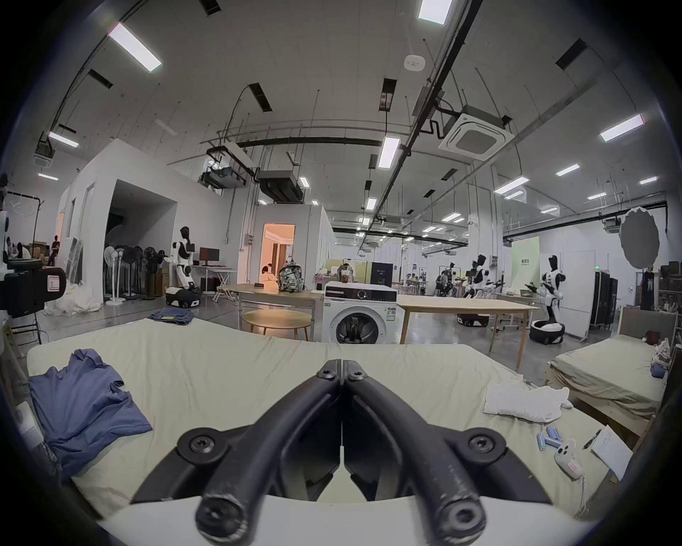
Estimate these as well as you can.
> Checking: how far is point <302, 269> from my camera right now? Roughly is fine.
658 cm
> Estimate the distance between the camera and point <358, 345>. Roughly is fine.
108 cm
> How far does the camera sit from point <448, 171>? Roughly is fine.
672 cm
> Between point <270, 178> and point <315, 141>, what's the distance? Roughly is fine.
191 cm
> Which is the far one, point <359, 183> or point <281, 180>?
point <359, 183>
> What depth does the camera see point <315, 141> at? Roughly is fine.
385 cm
> Estimate the distance between the camera and point <270, 178>. Roughly is fine.
508 cm
